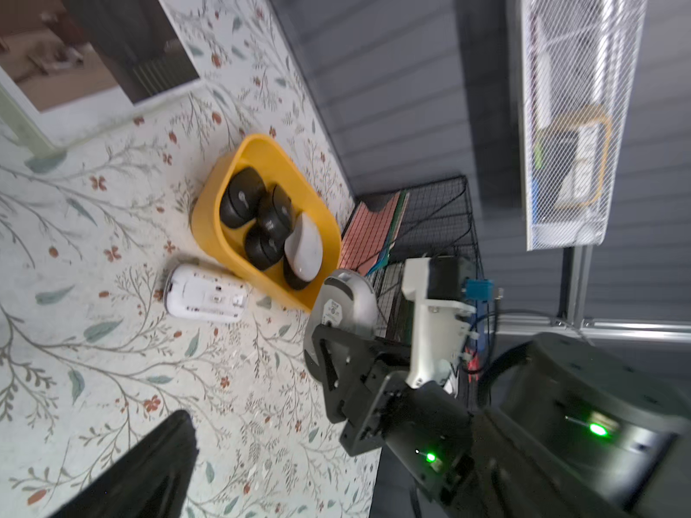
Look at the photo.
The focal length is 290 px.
Query: What depth would a depth sensor at the camera report for the spot at (277, 274)?
Result: The camera is 45.4cm from the spot at (277, 274).
Query: Give the depth of the spot at (278, 108) relative to the camera.
Result: I'd say 48.8cm.
Query: I want the depth gap: how far behind the spot at (225, 181) is the spot at (377, 90)?
Result: It's 26.3cm deeper.
Query: How far away does the spot at (137, 49) sit from the point where this was shot?
Result: Roughly 25.7cm.
Query: Guess how far the spot at (14, 194) is from the lens.
Result: 21.0cm.
Query: What's the range from the camera to the spot at (460, 498)?
Result: About 16.9cm from the camera.
